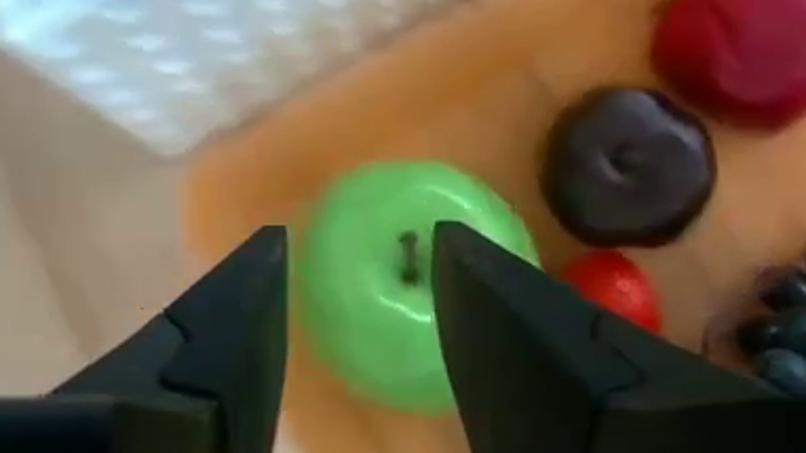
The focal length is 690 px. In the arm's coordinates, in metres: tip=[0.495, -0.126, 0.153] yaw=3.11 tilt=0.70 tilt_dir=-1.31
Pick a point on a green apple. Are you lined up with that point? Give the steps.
Green apple: pixel (387, 308)
Spot straight below the gripper: (421, 308)
Error right in the picture ≈ -0.010 m
Error up in the picture ≈ 0.001 m
Picture right, in the arm's axes = (cos(yaw), sin(yaw)) = (cos(3.11), sin(3.11)) = (-1.000, 0.032)
Picture up, in the arm's axes = (-sin(yaw), cos(yaw)) = (-0.032, -1.000)
Move = error right * picture right + error up * picture up = -0.010 * (-1.000, 0.032) + 0.001 * (-0.032, -1.000) = (0.010, -0.001) m
New position = tip + move = (0.495, -0.126) + (0.010, -0.001) = (0.505, -0.127) m
Distance to move = sqrt(0.010^2 + (-0.001)^2) = 0.010 m
Lined up (within 0.02 m)? 0.010 < 0.02, so yes
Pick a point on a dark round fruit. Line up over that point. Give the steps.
Dark round fruit: pixel (629, 165)
Spot straight below the gripper: (421, 308)
Error right in the picture ≈ 0.065 m
Error up in the picture ≈ 0.045 m
Picture right, in the arm's axes = (cos(yaw), sin(yaw)) = (cos(3.11), sin(3.11)) = (-1.000, 0.032)
Picture up, in the arm's axes = (-sin(yaw), cos(yaw)) = (-0.032, -1.000)
Move = error right * picture right + error up * picture up = 0.065 * (-1.000, 0.032) + 0.045 * (-0.032, -1.000) = (-0.066, -0.043) m
New position = tip + move = (0.495, -0.126) + (-0.066, -0.043) = (0.429, -0.169) m
Distance to move = sqrt((-0.066)^2 + (-0.043)^2) = 0.079 m
Lined up already (within 0.02 m)? 0.079 >= 0.02, so no
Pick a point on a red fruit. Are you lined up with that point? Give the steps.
Red fruit: pixel (766, 24)
Spot straight below the gripper: (421, 308)
Error right in the picture ≈ 0.108 m
Error up in the picture ≈ 0.085 m
Picture right, in the arm's axes = (cos(yaw), sin(yaw)) = (cos(3.11), sin(3.11)) = (-1.000, 0.032)
Picture up, in the arm's axes = (-sin(yaw), cos(yaw)) = (-0.032, -1.000)
Move = error right * picture right + error up * picture up = 0.108 * (-1.000, 0.032) + 0.085 * (-0.032, -1.000) = (-0.111, -0.082) m
New position = tip + move = (0.495, -0.126) + (-0.111, -0.082) = (0.384, -0.208) m
Distance to move = sqrt((-0.111)^2 + (-0.082)^2) = 0.138 m
Lined up (within 0.02 m)? 0.138 >= 0.02, so no
